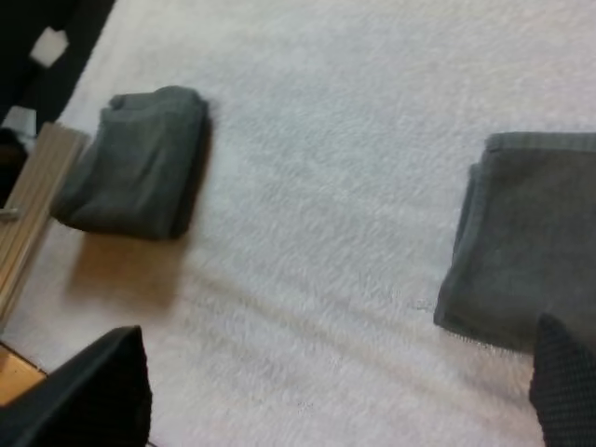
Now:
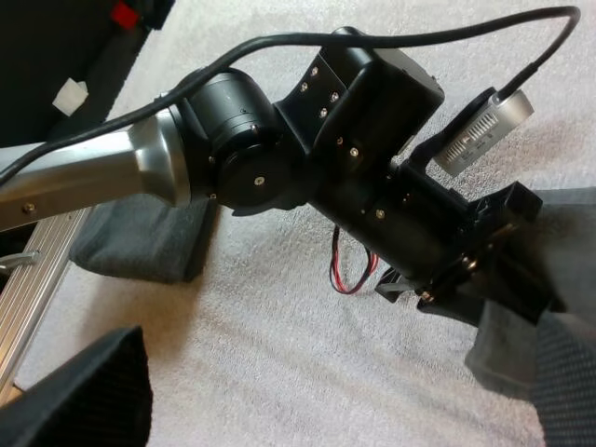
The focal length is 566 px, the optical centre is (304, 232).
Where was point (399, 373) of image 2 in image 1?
[389, 330]
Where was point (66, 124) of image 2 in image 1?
[45, 75]
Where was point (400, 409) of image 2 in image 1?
[391, 365]
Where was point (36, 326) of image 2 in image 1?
[20, 284]
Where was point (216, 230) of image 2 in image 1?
[202, 186]
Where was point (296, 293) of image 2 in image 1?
[285, 250]
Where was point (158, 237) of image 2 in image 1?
[142, 193]
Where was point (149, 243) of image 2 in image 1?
[133, 199]
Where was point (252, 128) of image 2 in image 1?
moved
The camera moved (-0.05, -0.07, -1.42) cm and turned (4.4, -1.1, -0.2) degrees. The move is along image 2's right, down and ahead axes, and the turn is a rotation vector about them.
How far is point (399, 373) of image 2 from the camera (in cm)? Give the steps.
Same point in image 1: (389, 330)
Lens distortion: small
Without the rotation = (389, 330) rotated by (-4.4, 1.1, 0.2) degrees = (401, 376)
Parallax in y = 376 - 373 = 3 px, too small to triangulate
Depth by eye: about 45.0 cm
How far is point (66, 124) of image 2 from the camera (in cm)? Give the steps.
Same point in image 1: (45, 75)
Lens distortion: small
Without the rotation = (45, 75) rotated by (-4.4, 1.1, 0.2) degrees = (63, 121)
Parallax in x = 63 - 66 = -3 px, too small to triangulate
Depth by eye: about 118.3 cm
